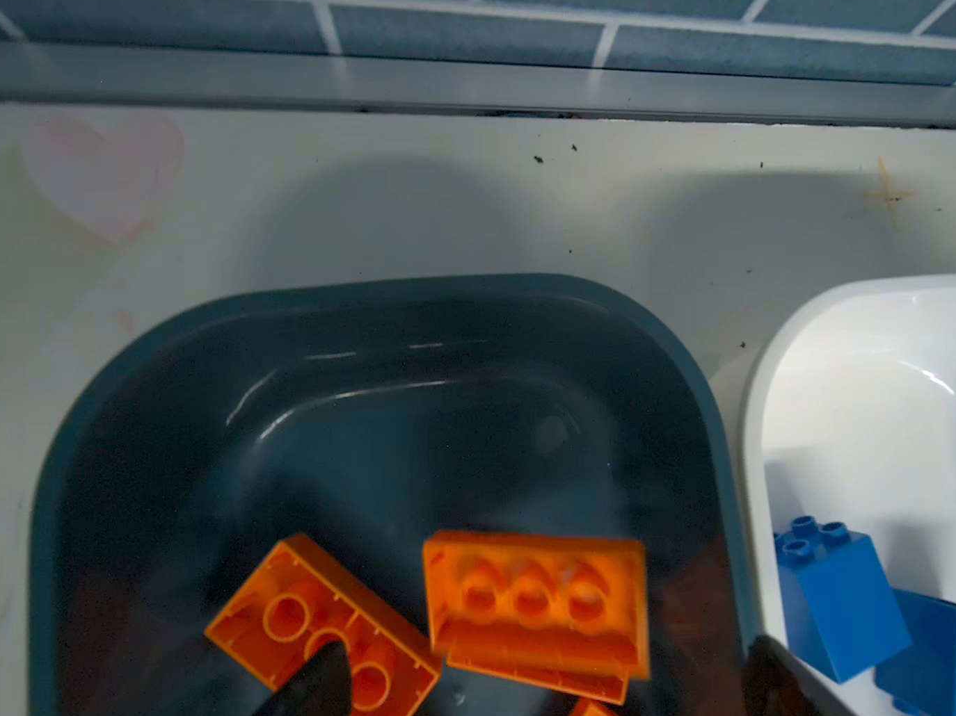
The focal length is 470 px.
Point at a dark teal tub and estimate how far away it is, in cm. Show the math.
Pixel: (401, 295)
Endpoints: (30, 521), (739, 521)
Apparent size = 739 - 30 = 709 px
True size ≈ 16.5 cm
Depth = focal length × true size / apparent size = 470 × 16.5 / 709 = 10.9 cm
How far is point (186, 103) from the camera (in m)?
0.196
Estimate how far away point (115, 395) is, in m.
0.107
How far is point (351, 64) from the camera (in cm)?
20.6
